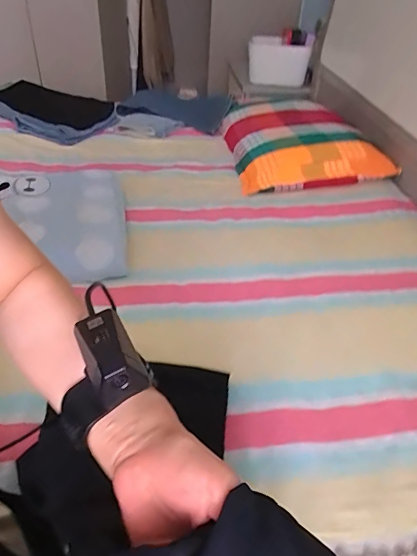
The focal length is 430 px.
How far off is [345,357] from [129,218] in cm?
58.1

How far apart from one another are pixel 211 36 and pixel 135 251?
5.309ft

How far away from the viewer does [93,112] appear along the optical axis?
155.3cm

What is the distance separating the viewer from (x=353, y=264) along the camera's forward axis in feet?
2.929

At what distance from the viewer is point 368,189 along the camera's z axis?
1.141 metres

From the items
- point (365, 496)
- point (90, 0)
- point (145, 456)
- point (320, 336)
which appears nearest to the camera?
point (145, 456)

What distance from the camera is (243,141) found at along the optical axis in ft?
4.213

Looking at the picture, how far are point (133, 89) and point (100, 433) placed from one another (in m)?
2.342

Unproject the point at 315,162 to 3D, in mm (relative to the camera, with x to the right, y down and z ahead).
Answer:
(283, -306, 1138)

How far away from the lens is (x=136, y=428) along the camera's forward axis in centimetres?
27.9

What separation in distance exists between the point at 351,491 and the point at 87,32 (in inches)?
80.43

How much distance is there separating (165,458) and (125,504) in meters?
0.040

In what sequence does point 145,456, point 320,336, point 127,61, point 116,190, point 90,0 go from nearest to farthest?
point 145,456
point 320,336
point 116,190
point 90,0
point 127,61

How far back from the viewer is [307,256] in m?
1.005

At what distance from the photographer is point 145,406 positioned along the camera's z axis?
29.0 centimetres

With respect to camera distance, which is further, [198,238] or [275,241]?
[198,238]

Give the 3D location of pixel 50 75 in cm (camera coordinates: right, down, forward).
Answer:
(-77.8, -100.0, 211.4)

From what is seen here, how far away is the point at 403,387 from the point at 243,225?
541 mm

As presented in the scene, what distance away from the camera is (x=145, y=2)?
214.1 cm

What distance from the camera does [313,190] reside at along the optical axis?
1127 millimetres

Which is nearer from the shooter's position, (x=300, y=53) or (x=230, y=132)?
(x=230, y=132)

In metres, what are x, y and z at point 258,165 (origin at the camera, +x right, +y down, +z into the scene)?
(0.135, -0.305, 1.157)

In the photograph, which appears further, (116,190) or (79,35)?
(79,35)
